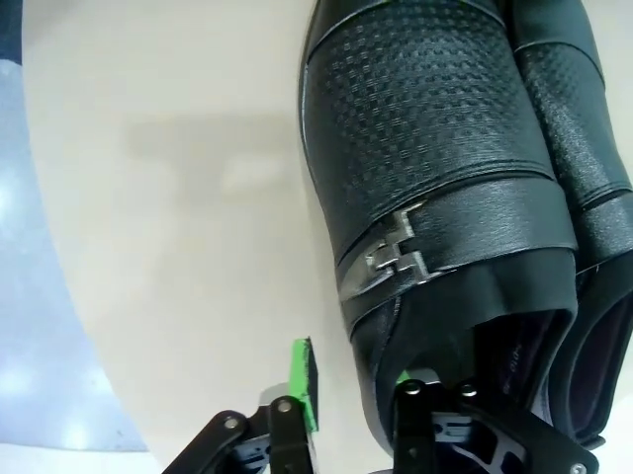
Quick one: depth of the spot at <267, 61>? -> approx. 140 mm
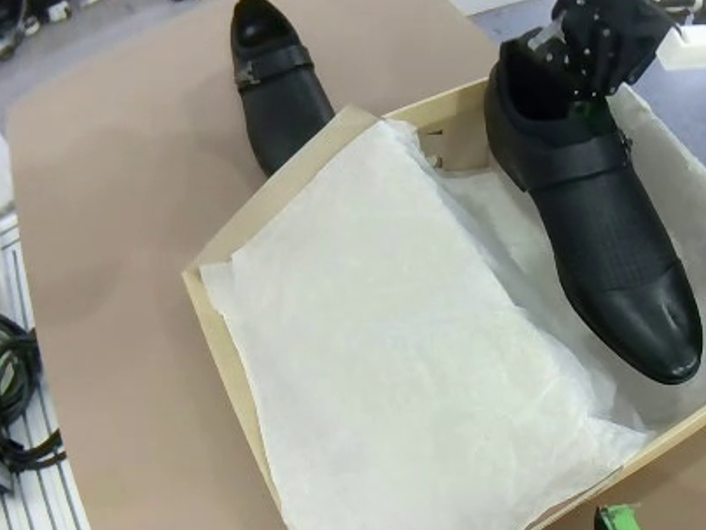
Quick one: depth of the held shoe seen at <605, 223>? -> approx. 369 mm
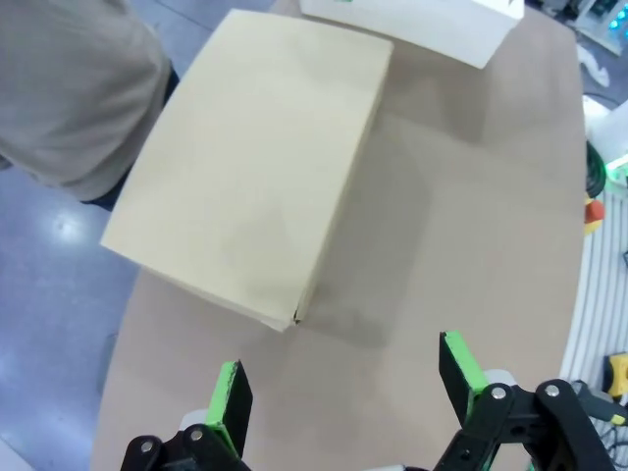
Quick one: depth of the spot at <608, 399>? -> approx. 480 mm
